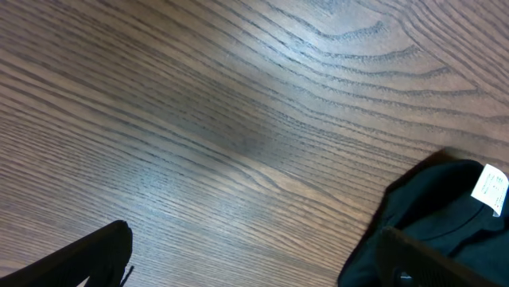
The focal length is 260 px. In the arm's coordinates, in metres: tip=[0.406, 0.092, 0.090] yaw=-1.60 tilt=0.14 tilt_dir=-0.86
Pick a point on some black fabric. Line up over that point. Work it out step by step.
Black fabric: pixel (432, 210)
Spot straight below the gripper: (240, 142)
Gap right in the picture ≈ 0.157 m
Gap up in the picture ≈ -0.058 m
Picture right, in the arm's axes = (cos(yaw), sin(yaw)) = (cos(-1.60), sin(-1.60)) = (-0.029, -1.000)
Picture up, in the arm's axes = (-sin(yaw), cos(yaw)) = (1.000, -0.029)
Move = gap right · picture right + gap up · picture up = 0.157 · (-0.029, -1.000) + (-0.058) · (1.000, -0.029) = (-0.063, -0.155) m
Goal = tip + move = (0.406, 0.092) + (-0.063, -0.155) = (0.343, -0.063) m
Length of the move = √((-0.063)² + (-0.155)²) = 0.167 m
Lined up already (within 0.02 m)? 0.167 ≥ 0.02, so no
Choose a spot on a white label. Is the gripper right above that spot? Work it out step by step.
White label: pixel (490, 190)
Spot straight below the gripper: (240, 142)
Gap right in the picture ≈ 0.178 m
Gap up in the picture ≈ -0.028 m
Picture right, in the arm's axes = (cos(yaw), sin(yaw)) = (cos(-1.60), sin(-1.60)) = (-0.029, -1.000)
Picture up, in the arm's axes = (-sin(yaw), cos(yaw)) = (1.000, -0.029)
Move = gap right · picture right + gap up · picture up = 0.178 · (-0.029, -1.000) + (-0.028) · (1.000, -0.029) = (-0.033, -0.177) m
Goal = tip + move = (0.406, 0.092) + (-0.033, -0.177) = (0.373, -0.085) m
Length of the move = √((-0.033)² + (-0.177)²) = 0.180 m
Lined up (within 0.02 m)? 0.180 ≥ 0.02, so no
